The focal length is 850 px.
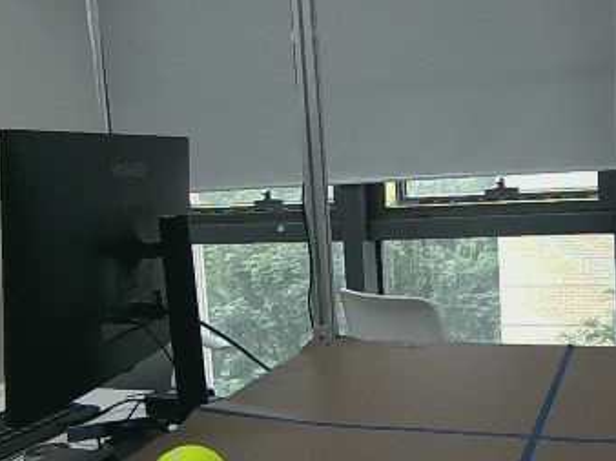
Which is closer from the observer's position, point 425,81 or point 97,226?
point 97,226

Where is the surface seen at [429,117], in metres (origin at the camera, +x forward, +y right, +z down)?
(2.578, 0.372, -0.347)

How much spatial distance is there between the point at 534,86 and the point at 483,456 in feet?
5.962

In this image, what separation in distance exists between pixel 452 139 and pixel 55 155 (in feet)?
5.719

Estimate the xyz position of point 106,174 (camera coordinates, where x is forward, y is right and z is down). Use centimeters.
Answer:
(110.1, -25.7, -7.2)

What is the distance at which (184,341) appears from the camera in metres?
1.154

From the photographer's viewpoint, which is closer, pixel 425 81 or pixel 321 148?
pixel 321 148

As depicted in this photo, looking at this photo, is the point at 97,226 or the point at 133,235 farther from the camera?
the point at 133,235

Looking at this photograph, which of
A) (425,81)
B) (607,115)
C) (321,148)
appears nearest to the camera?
(321,148)

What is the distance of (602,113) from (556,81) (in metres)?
0.162

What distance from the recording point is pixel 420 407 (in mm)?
981

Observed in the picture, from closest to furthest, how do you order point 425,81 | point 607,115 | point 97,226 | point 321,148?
1. point 97,226
2. point 321,148
3. point 607,115
4. point 425,81

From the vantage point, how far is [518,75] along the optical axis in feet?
8.072

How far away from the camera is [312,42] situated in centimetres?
134.3

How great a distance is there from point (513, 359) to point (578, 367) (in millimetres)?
95

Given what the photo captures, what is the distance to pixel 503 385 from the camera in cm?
104.7

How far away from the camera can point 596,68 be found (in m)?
2.372

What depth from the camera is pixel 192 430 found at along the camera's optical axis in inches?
37.77

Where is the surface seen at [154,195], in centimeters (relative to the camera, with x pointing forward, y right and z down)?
(122.7, -21.9, -5.0)

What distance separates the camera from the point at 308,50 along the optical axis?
1.343m

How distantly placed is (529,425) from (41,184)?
595mm

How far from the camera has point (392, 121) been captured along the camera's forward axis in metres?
2.622

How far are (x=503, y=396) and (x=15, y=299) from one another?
0.563 m
